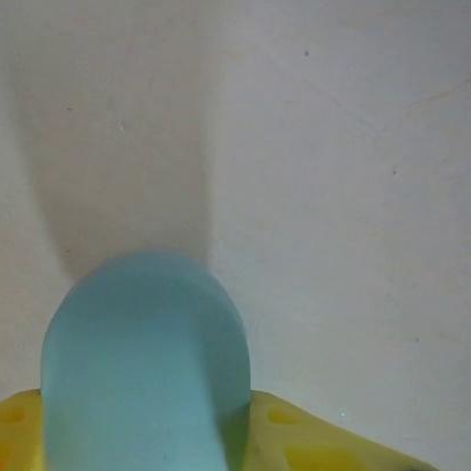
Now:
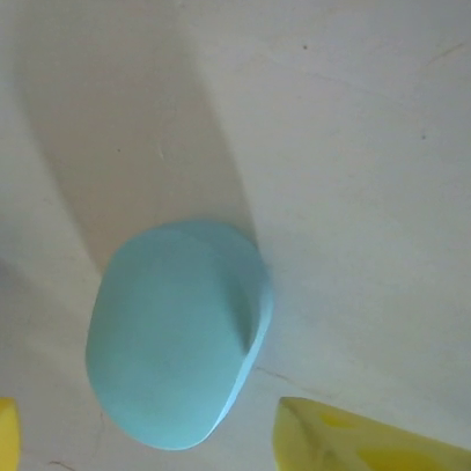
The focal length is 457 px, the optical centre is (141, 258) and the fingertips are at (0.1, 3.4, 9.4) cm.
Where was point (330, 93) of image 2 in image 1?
[319, 106]
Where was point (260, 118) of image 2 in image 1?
[245, 114]
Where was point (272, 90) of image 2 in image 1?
[263, 88]
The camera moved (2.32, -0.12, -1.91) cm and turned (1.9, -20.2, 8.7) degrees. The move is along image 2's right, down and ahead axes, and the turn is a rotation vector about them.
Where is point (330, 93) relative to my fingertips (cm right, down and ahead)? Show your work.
In image 1: (319, 106)
Lens distortion: small
Corrected for the turn = (319, 106) rotated by (-1.9, 20.2, -8.7) degrees = (507, 46)
Shift in x = 507 − 330 = 177 px
Pixels from centre = 507 − 141 = 366 px
Depth = (focal length × move right − pixels from centre × move ahead) ÷ shift = (457 × 2.32 − 366 × (-1.91)) ÷ 177 = (1060.24 − (-699.06)) ÷ 177 = 1759.3 ÷ 177 = 9.9 cm
Right of the camera = (x − centre x) × depth ÷ focal length = (330 − 141) × 9.9 ÷ 457 = 4.1 cm
Down from the camera = (y − centre y) × depth ÷ focal length = (93 − 258) × 9.9 ÷ 457 = -3.6 cm
From the fingertips = (right, down, depth) − fingertips = (4.1, -3.6, 9.9) − (0.1, 3.4, 9.4) = (4.0, -7.0, 0.5) cm
Would closing now pinch that exact spot? no
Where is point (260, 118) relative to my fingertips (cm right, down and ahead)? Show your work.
In image 1: (245, 114)
Lens distortion: small
Corrected for the turn = (245, 114) rotated by (-1.9, 20.2, -8.7) degrees = (408, 81)
Shift in x = 408 − 260 = 148 px
Pixels from centre = 408 − 141 = 267 px
Depth = (focal length × move right − pixels from centre × move ahead) ÷ shift = (457 × 2.32 − 267 × (-1.91)) ÷ 148 = (1060.24 − (-509.97)) ÷ 148 = 1570.21 ÷ 148 = 10.6 cm
Right of the camera = (x − centre x) × depth ÷ focal length = (260 − 141) × 10.6 ÷ 457 = 2.8 cm
Down from the camera = (y − centre y) × depth ÷ focal length = (118 − 258) × 10.6 ÷ 457 = -3.2 cm
From the fingertips = (right, down, depth) − fingertips = (2.8, -3.2, 10.6) − (0.1, 3.4, 9.4) = (2.7, -6.6, 1.2) cm
Would closing now pinch that exact spot? no
